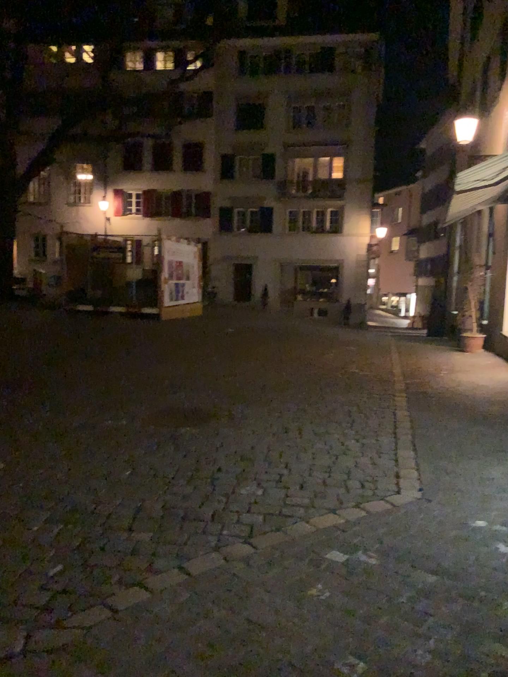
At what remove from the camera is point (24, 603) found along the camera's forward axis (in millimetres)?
2443

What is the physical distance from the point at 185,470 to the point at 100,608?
1.62 metres

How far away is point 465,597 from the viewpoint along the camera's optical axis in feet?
8.14

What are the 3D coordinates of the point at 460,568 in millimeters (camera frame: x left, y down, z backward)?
(-1003, 1149, -2717)

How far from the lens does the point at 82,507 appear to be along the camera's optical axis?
339 cm

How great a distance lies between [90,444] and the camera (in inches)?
177

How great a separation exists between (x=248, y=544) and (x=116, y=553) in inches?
26.9

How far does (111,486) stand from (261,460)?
115 centimetres

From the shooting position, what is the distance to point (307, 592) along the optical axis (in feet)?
8.31

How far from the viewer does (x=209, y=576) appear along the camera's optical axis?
8.73 feet

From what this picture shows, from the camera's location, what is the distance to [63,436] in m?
4.66

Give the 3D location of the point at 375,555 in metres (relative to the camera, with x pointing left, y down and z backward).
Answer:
(-0.62, 1.14, -2.85)

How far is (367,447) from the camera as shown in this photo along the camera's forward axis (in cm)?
455

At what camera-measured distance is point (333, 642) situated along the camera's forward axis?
220cm

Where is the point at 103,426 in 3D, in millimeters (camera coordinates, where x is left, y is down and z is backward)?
(1329, 841, -4984)

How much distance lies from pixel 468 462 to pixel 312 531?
1.65 m
